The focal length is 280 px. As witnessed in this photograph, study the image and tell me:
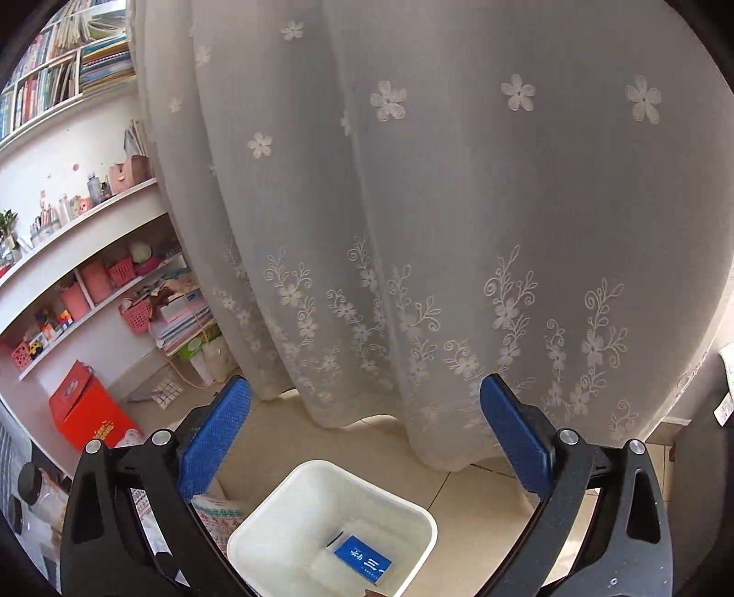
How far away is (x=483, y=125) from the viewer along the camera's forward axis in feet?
0.69

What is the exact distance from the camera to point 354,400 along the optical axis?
621mm

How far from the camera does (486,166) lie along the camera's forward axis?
0.23 metres

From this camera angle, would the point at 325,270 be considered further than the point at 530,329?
Yes

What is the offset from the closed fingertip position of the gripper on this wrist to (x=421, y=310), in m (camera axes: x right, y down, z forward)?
(0.058, -0.025, 0.177)

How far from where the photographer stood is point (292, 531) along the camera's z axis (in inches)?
12.92

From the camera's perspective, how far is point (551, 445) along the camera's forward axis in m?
0.06

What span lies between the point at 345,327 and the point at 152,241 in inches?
34.45

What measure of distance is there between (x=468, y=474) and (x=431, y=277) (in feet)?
1.67

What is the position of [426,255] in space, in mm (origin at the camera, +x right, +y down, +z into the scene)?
(58, -44, 273)

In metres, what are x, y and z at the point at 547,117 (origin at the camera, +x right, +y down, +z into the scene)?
(0.171, -0.174, 0.187)

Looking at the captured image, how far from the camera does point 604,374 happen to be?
0.21 m

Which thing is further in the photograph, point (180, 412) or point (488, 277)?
point (180, 412)

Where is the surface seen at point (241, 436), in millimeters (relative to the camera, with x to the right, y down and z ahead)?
(-376, 406, 714)

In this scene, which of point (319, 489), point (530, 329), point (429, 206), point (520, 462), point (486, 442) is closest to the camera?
point (520, 462)

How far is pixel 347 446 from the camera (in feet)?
2.15

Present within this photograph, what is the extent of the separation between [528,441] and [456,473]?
603mm

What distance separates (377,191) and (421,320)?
148 mm

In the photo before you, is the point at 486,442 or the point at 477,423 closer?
the point at 477,423

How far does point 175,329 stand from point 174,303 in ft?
0.28

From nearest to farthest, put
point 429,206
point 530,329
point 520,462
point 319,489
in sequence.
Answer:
1. point 520,462
2. point 429,206
3. point 530,329
4. point 319,489

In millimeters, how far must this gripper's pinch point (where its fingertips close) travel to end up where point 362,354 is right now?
442

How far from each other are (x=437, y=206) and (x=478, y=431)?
380mm

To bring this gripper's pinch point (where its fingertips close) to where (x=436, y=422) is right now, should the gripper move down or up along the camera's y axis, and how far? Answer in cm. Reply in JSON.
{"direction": "down", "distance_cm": 15.5}

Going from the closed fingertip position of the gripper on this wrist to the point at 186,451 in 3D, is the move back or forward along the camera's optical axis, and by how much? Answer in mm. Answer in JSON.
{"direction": "back", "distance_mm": 70}

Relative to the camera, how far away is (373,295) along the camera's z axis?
47.5 cm

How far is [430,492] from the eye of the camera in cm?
51.0
